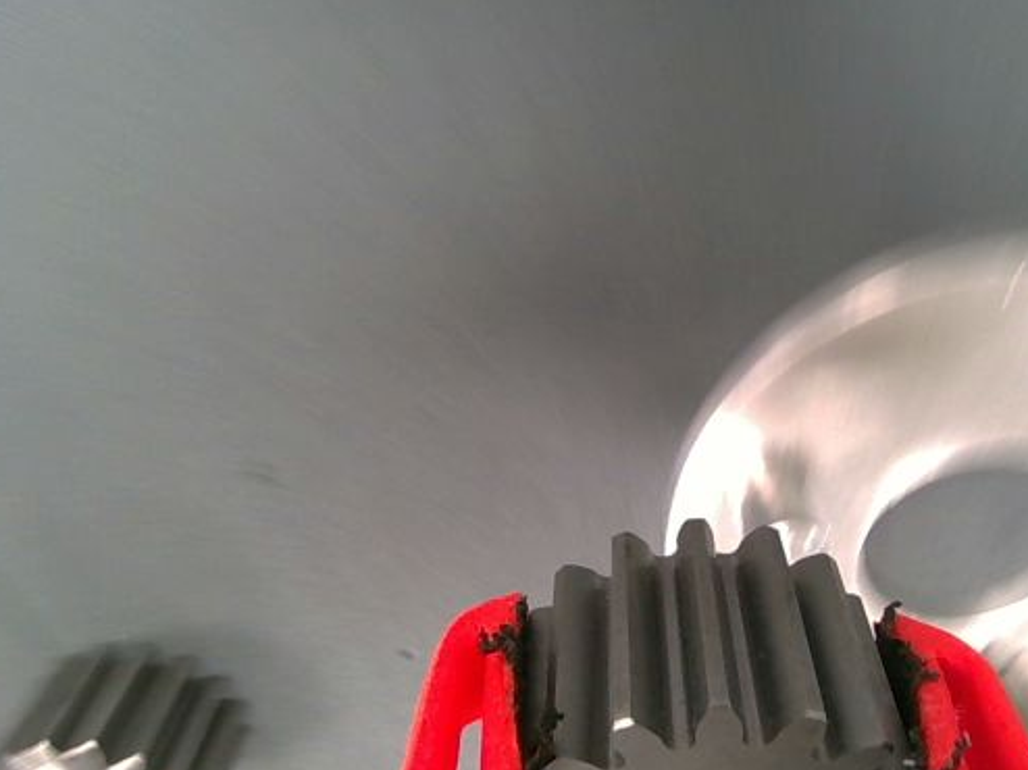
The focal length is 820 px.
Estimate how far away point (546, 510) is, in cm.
17.9
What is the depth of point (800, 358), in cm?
15.4
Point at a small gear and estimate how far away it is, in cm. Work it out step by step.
Position in the image: (710, 700)
Opposite edges: (551, 747), (891, 696)
Span in pixels = sqrt((891 - 551)^2 + (747 - 696)^2) = 344 px
Real span ≈ 3.3 cm
Distance from the camera = focal length * real span / span in pixels = 820 * 3.3 / 344 = 7.9 cm
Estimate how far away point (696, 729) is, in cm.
7.4
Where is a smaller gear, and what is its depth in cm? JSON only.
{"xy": [113, 768], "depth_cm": 17.9}
